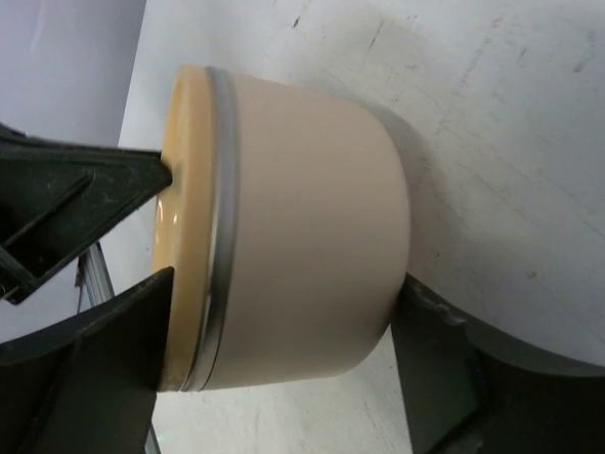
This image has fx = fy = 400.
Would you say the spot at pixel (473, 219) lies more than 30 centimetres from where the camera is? no
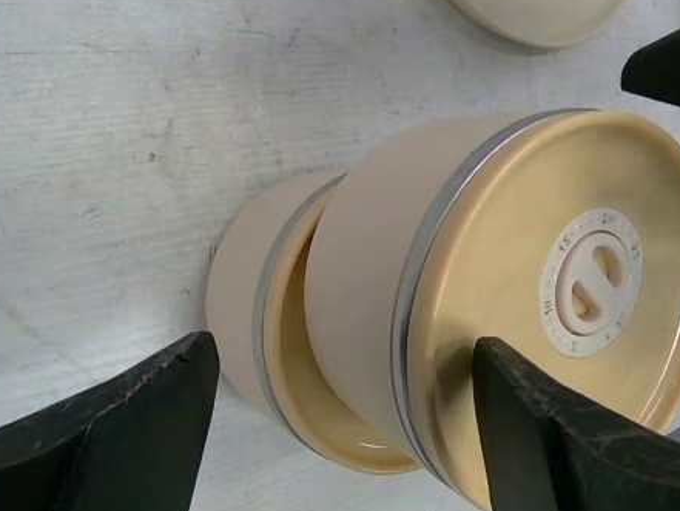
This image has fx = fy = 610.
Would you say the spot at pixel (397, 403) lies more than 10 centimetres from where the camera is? yes
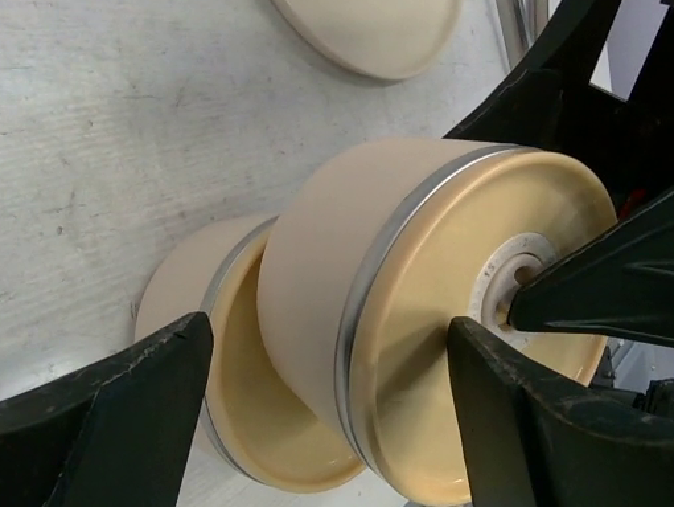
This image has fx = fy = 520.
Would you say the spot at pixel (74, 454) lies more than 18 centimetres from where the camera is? no
